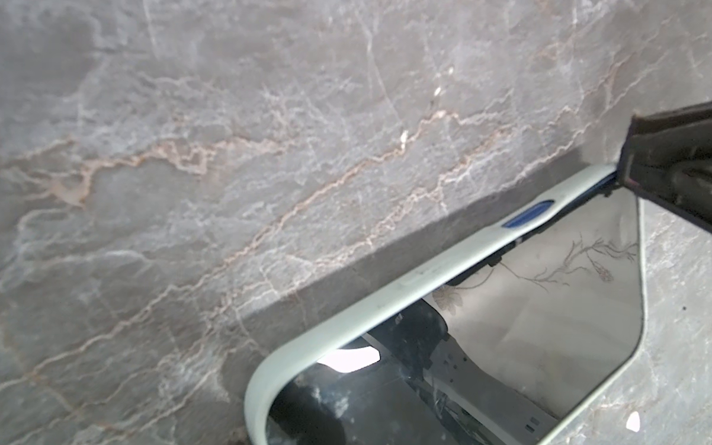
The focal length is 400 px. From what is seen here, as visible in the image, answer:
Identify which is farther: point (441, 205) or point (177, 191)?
point (441, 205)

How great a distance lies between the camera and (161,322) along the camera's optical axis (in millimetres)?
80

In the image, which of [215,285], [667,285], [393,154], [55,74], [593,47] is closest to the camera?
[55,74]

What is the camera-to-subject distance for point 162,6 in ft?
0.237

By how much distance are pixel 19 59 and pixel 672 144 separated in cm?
16.0

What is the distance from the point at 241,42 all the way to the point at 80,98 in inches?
1.30

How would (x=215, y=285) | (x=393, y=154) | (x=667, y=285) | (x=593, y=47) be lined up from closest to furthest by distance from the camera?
(x=215, y=285) < (x=393, y=154) < (x=593, y=47) < (x=667, y=285)

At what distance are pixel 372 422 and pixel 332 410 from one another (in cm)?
1.5

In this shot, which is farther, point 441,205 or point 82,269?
point 441,205

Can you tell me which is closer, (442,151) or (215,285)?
(215,285)

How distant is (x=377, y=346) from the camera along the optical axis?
0.103 meters

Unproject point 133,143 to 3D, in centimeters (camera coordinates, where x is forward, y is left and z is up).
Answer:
(7.3, 4.4, 1.4)

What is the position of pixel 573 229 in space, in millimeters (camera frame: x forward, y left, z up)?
(144, -71, -2)

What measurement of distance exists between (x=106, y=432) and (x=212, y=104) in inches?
2.71

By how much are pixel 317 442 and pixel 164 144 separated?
0.074 metres

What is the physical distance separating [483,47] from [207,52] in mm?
77

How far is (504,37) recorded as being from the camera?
0.121 meters

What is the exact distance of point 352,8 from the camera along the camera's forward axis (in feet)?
0.308

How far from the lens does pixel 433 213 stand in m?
0.117

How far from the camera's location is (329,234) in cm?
9.9

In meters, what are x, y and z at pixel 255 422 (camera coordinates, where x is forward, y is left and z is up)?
(0.085, 0.023, -0.042)

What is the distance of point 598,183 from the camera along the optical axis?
14.4cm

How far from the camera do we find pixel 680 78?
0.573 ft
